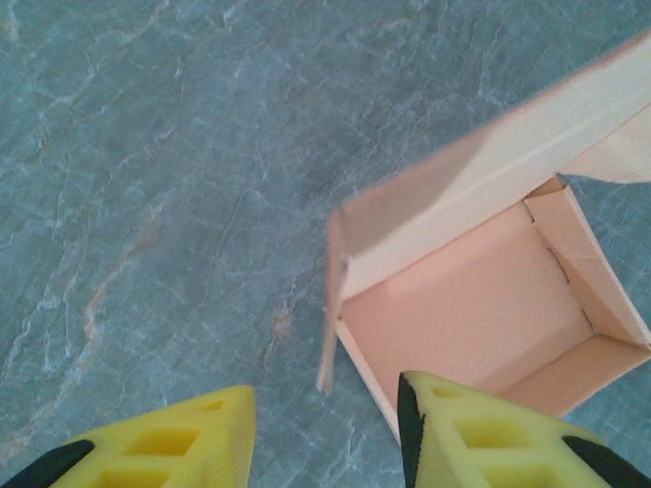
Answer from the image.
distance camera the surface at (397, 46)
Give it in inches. It's 10.9 in away.
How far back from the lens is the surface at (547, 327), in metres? Approximately 0.255 m.
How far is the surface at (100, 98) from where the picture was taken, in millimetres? 256 mm.
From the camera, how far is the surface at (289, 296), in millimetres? The camera is 247 mm from the surface at (289, 296).
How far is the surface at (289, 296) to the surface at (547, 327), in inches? Just about 6.6 in.
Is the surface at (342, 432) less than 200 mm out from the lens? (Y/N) N
